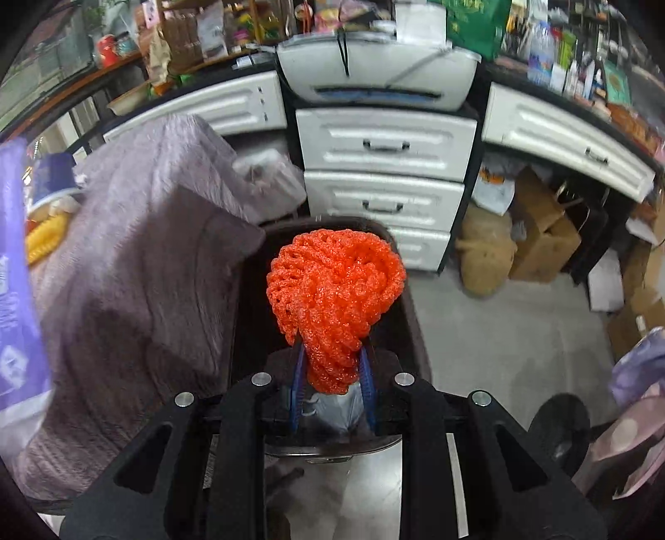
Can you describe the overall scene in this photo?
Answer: The view looks down into a cluttered room with white drawers, dark-topped surfaces crowded with items, and cardboard boxes on the right. A greyish-purple cloth covers something on the left. In the middle, the gripper is above a dark open container.
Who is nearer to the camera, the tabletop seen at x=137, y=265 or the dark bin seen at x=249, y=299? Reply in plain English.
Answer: Of the tabletop seen at x=137, y=265 and the dark bin seen at x=249, y=299, the shallower in depth is the tabletop.
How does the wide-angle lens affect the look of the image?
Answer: It bends straight lines such as the furniture edges, especially toward the sides.
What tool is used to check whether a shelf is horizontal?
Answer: A spirit level
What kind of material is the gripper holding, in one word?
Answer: Mesh
